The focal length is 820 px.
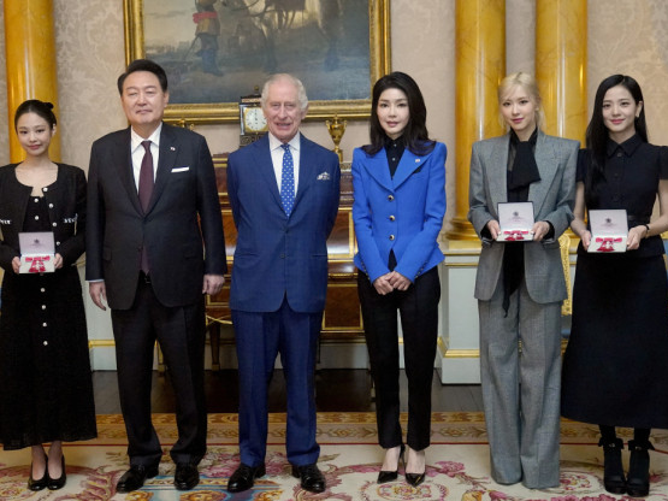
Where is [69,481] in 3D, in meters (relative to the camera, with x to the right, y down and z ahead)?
(-1.19, 1.04, 3.66)

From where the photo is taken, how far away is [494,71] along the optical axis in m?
5.47

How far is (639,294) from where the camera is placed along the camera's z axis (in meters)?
3.39

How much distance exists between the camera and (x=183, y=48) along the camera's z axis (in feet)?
19.1

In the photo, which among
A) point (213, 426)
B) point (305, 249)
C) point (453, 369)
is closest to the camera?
point (305, 249)

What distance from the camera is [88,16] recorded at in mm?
5876

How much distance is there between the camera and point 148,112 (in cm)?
338

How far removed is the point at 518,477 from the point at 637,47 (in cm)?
343

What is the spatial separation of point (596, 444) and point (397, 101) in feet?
6.54

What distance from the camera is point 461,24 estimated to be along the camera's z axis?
5.53 m

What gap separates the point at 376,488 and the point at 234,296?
103 cm

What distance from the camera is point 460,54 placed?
18.2 ft

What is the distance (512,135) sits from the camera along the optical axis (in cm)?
345

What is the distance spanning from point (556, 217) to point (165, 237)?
1591mm

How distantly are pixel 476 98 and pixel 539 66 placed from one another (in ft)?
1.52

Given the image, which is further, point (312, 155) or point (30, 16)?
point (30, 16)

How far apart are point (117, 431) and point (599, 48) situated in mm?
4026

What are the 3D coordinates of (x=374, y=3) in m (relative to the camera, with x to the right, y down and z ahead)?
(0.28, -1.72, 5.74)

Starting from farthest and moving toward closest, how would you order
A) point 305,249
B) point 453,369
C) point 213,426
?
point 453,369
point 213,426
point 305,249

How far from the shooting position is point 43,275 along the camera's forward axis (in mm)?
3461

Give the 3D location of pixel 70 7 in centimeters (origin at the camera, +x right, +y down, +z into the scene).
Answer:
(-191, -175, 588)

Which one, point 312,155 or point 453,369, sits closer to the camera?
point 312,155

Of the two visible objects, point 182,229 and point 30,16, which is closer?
point 182,229
